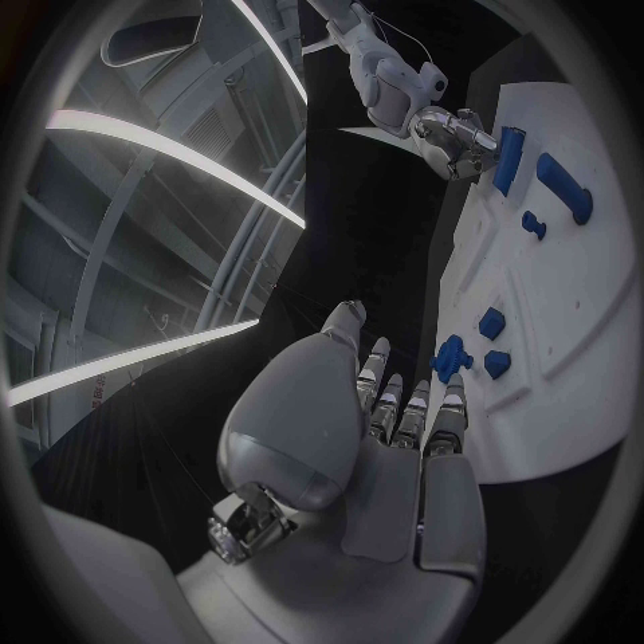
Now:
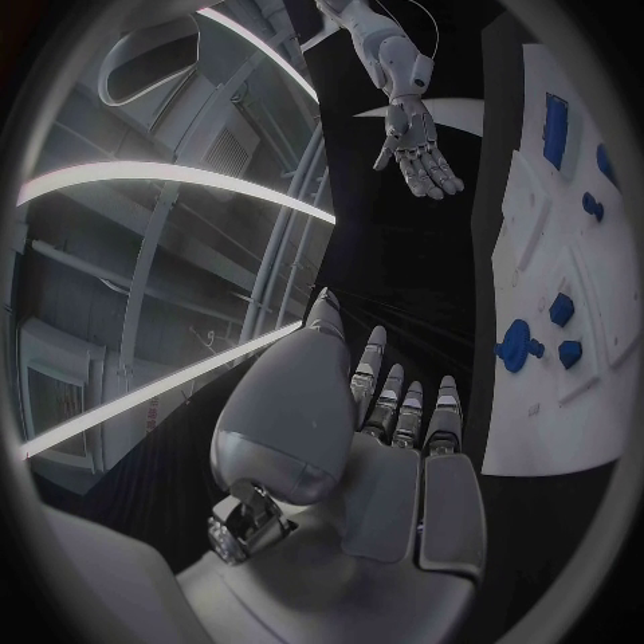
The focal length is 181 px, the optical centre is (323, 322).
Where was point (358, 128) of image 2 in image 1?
[338, 142]
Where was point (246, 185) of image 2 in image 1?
[223, 171]
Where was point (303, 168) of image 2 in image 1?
[283, 167]
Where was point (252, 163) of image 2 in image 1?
[233, 149]
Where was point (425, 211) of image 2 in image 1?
[391, 233]
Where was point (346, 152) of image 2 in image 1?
[325, 161]
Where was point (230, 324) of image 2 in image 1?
[186, 310]
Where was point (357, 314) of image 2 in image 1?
[313, 320]
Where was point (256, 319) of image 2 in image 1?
[214, 310]
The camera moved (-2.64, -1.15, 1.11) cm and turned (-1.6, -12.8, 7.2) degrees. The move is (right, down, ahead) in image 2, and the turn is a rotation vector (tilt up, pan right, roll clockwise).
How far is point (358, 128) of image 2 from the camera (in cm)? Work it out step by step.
Match in image 1: (338, 142)
Lens distortion: too large to triangulate
Depth ≈ 90.6 cm
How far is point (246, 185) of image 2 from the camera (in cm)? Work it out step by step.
Match in image 1: (223, 171)
Lens distortion: too large to triangulate
Depth ≈ 133.0 cm
